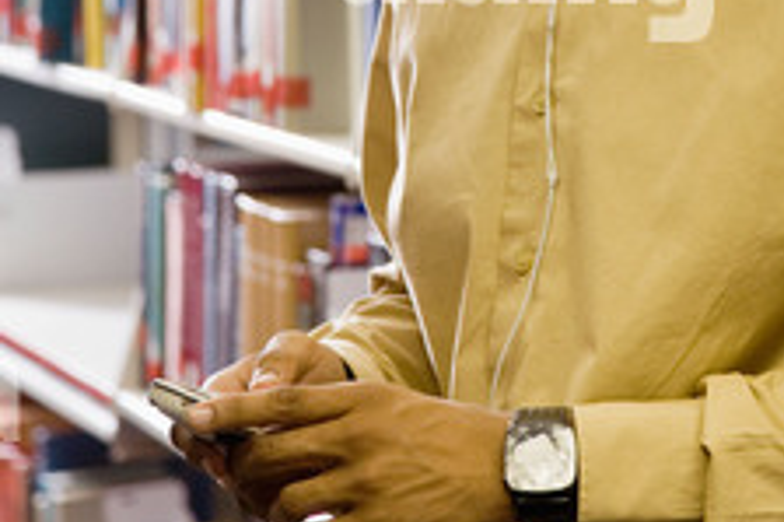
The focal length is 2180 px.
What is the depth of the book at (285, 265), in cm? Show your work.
Edge pixels: (248, 195), (248, 355)
Physical size ~ 17.7 cm
Size in pixels = 355 - 195 = 160 px
Depth = focal length * physical size / size in pixels = 2180 * 17.7 / 160 = 241.2 cm
